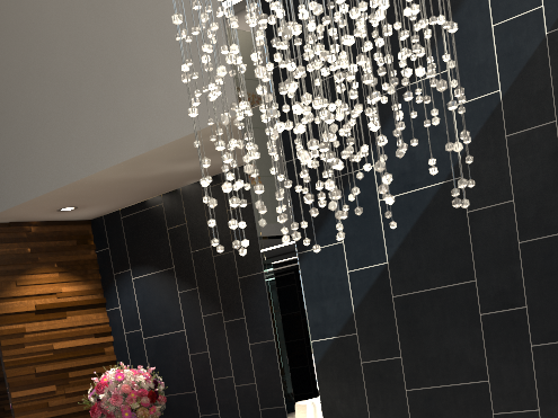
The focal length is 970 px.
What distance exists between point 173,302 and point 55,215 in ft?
4.31

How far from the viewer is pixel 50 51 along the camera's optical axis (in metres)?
7.91

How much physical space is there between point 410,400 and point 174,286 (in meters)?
3.62

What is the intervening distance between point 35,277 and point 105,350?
992 mm

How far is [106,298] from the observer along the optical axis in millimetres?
9562

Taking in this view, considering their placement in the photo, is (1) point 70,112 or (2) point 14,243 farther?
(2) point 14,243

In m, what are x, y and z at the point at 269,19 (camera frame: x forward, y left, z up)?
(4.92, 0.05, 0.82)

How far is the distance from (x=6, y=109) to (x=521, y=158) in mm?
4531

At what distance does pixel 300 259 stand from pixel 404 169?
91 cm

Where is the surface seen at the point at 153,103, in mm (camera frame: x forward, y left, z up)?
(7187, 868, 695)

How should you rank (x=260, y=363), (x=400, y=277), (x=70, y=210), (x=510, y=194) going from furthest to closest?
1. (x=70, y=210)
2. (x=260, y=363)
3. (x=400, y=277)
4. (x=510, y=194)

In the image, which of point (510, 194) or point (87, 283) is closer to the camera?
point (510, 194)

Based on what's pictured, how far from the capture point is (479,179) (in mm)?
5564

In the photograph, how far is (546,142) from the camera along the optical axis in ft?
17.5

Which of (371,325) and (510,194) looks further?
(371,325)

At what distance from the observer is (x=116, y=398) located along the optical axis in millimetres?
8246

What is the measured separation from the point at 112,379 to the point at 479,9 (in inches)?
173

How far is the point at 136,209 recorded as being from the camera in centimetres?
925

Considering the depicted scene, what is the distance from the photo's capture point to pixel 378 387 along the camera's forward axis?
5962 millimetres

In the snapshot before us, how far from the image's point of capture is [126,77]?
7.36 metres

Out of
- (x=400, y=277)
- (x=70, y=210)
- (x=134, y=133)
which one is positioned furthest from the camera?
(x=70, y=210)

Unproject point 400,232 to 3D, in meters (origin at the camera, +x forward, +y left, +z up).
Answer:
(5.88, -0.70, -0.14)

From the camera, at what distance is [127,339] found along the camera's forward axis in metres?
9.38
